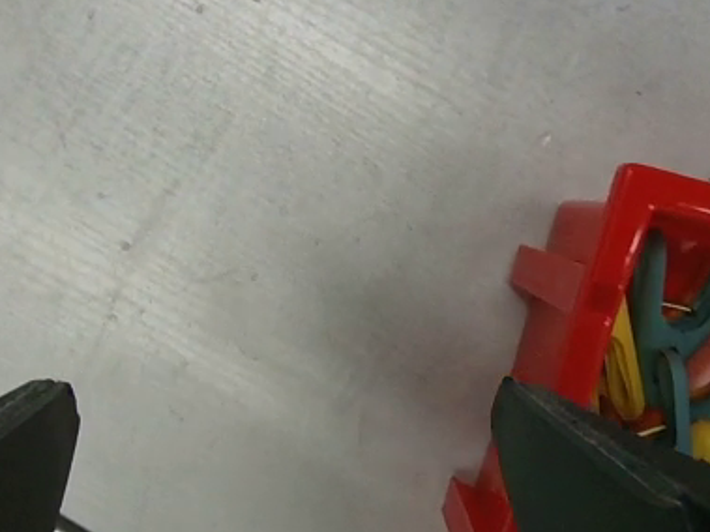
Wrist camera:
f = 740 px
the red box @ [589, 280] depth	7.6 inches
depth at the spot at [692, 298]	10.1 inches
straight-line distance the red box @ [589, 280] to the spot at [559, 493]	3.4 inches
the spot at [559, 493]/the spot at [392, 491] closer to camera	the spot at [559, 493]
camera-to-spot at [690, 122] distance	10.6 inches
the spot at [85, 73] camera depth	10.3 inches
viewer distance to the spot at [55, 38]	10.2 inches
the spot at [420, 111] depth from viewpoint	10.5 inches
